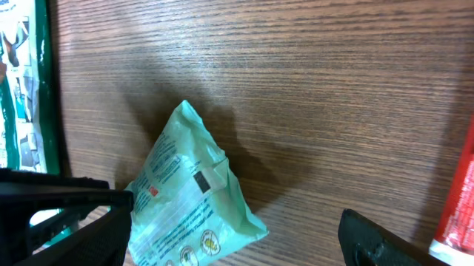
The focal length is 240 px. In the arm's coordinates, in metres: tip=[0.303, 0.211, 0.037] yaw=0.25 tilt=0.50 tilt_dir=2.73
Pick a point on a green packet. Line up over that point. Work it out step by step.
Green packet: pixel (195, 222)
Where the gripper would land: (268, 182)
Gap right in the image ≈ -0.032 m
Gap up in the image ≈ -0.020 m
Image right, in the arm's axes = (cos(yaw), sin(yaw)) = (cos(0.25), sin(0.25)) = (0.969, 0.247)
Image up, in the arm's axes = (-sin(yaw), cos(yaw)) = (-0.247, 0.969)
Move = gap right × image right + gap up × image up = -0.032 × (0.969, 0.247) + (-0.020) × (-0.247, 0.969) = (-0.026, -0.027) m
Goal = tip + move = (0.303, 0.211) + (-0.026, -0.027) = (0.277, 0.184) m
Length of the move = √((-0.026)² + (-0.027)²) = 0.037 m
Lined up before moving (within 0.02 m)? 0.037 ≥ 0.02, so no
